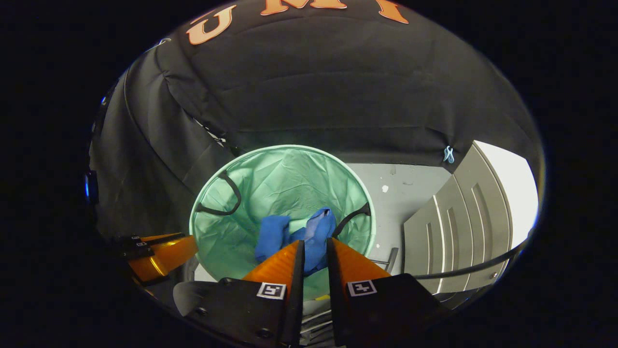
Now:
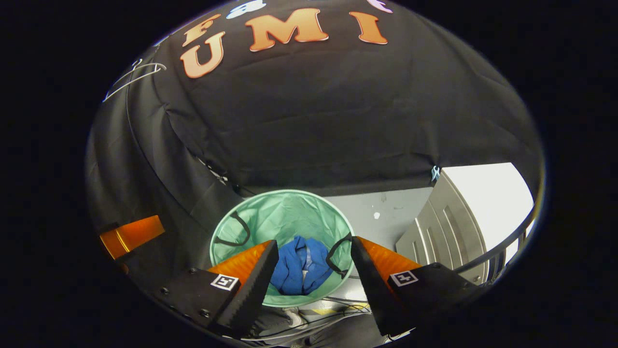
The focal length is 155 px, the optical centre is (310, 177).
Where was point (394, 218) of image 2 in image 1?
[403, 194]
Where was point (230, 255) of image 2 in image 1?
[216, 229]
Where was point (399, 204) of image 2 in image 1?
[408, 180]
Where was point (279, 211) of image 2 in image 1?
[278, 173]
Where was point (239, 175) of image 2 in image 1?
[238, 136]
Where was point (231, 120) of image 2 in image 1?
[233, 77]
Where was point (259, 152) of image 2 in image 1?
[261, 111]
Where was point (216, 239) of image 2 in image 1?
[199, 207]
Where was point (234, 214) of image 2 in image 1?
[224, 175]
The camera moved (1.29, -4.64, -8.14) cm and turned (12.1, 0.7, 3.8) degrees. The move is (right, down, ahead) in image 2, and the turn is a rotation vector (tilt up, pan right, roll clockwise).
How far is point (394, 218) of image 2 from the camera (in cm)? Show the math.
In image 1: (403, 194)
Lens distortion: too large to triangulate
Depth by eye ≈ 78.8 cm
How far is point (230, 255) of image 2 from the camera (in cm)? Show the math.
In image 1: (216, 229)
Lens distortion: too large to triangulate
Depth by eye ≈ 32.7 cm
